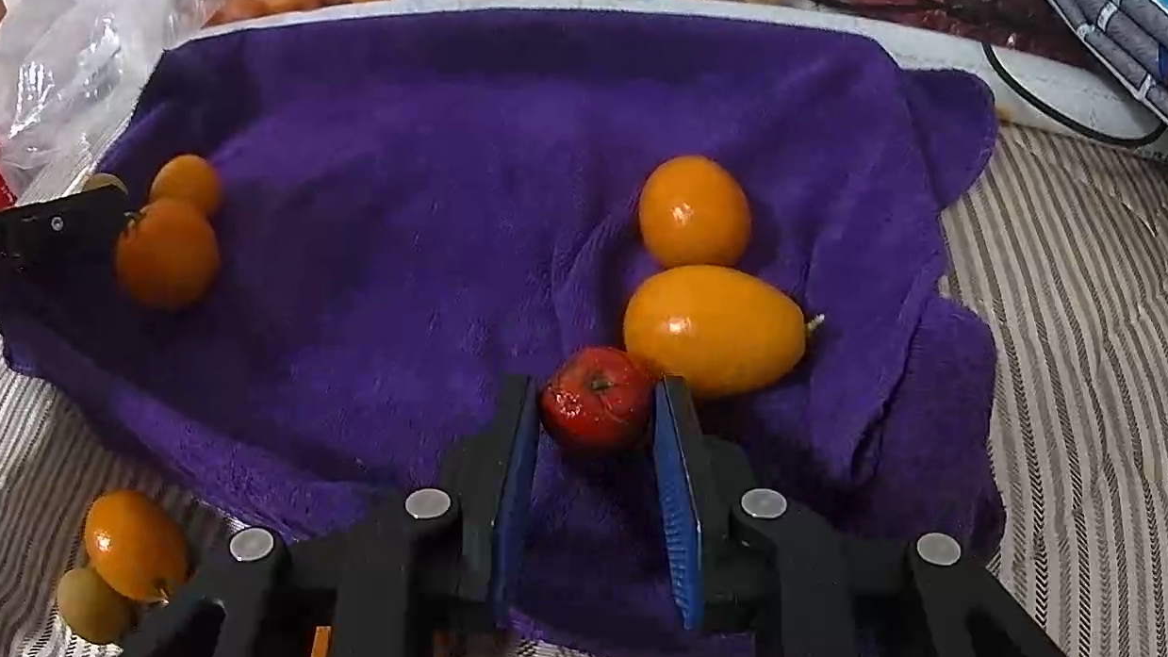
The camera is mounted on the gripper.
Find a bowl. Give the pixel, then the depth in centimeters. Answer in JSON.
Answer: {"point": null, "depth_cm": null}
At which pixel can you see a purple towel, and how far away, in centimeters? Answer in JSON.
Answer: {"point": [442, 134], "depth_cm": 23.0}
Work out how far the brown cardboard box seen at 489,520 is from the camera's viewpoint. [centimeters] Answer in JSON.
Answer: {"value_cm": null}
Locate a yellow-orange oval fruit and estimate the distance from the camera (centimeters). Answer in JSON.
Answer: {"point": [711, 328], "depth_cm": 12.3}
